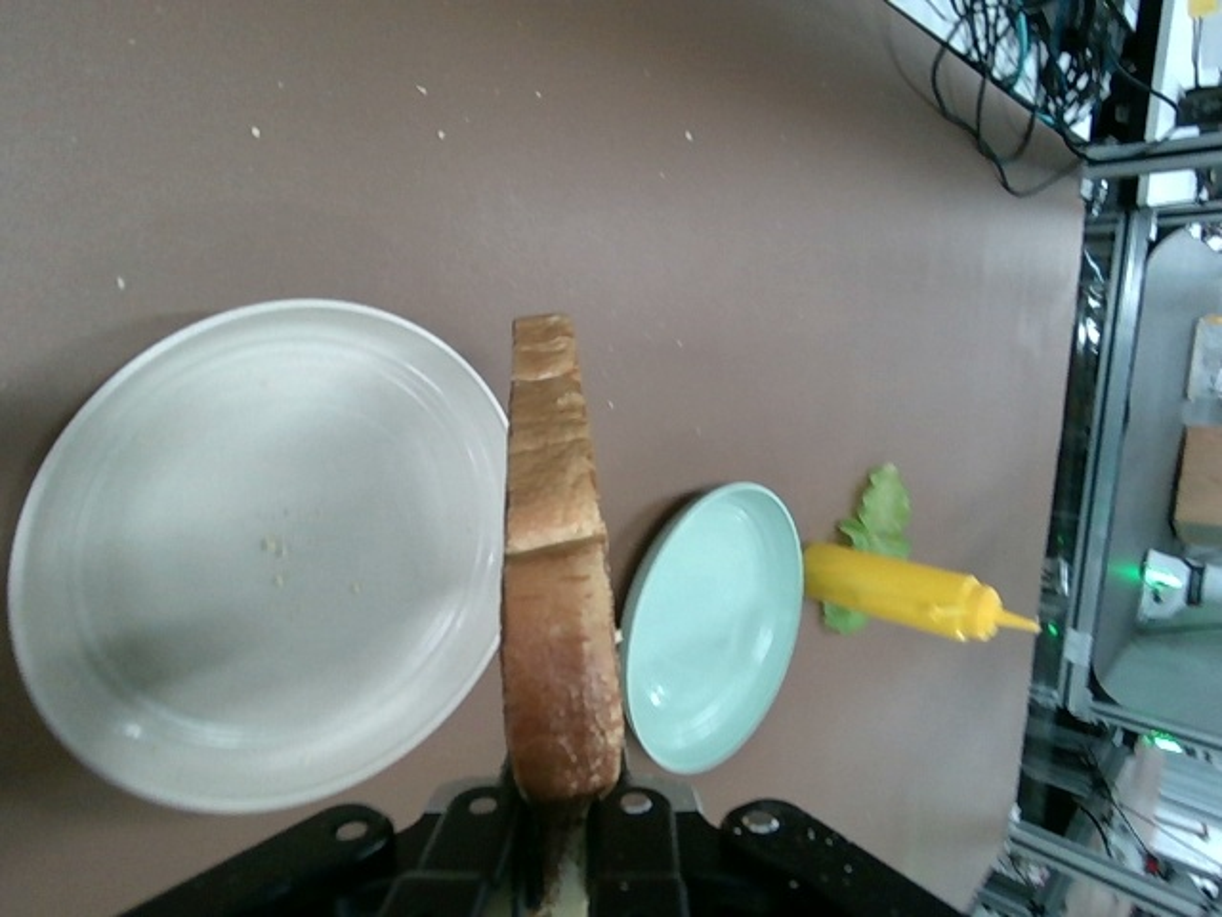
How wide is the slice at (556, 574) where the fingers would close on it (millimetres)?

17 millimetres.

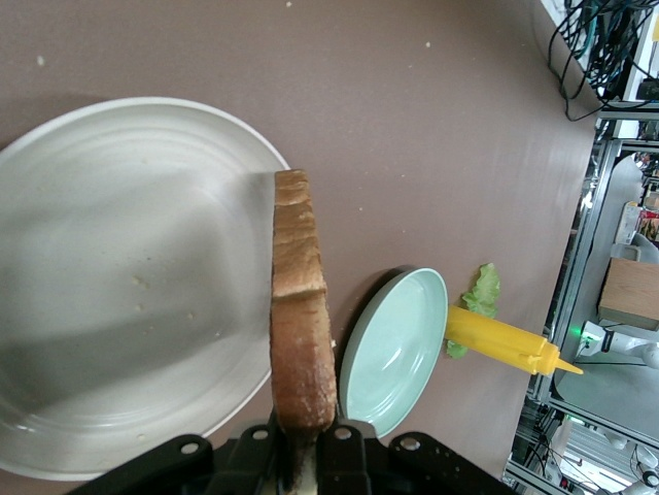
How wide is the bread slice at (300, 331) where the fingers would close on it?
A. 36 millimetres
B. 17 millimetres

B

